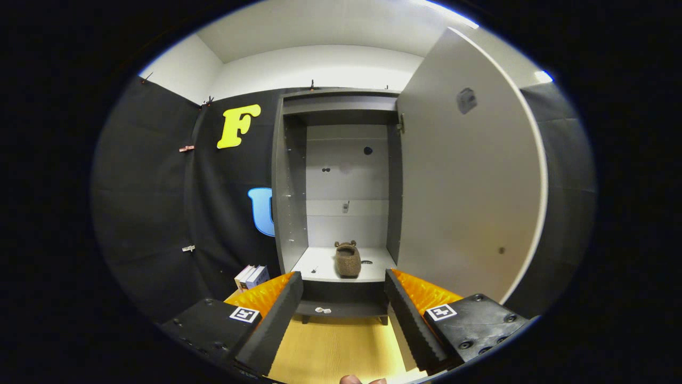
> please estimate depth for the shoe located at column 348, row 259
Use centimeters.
I'd estimate 49.3 cm.
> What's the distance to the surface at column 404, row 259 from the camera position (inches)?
Roughly 16.4 in.
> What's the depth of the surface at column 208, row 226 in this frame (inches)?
That's 30.9 in.
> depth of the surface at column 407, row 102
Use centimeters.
It's 34.4 cm away.
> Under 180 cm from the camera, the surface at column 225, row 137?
Yep.
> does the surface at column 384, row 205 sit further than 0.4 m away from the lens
Yep.
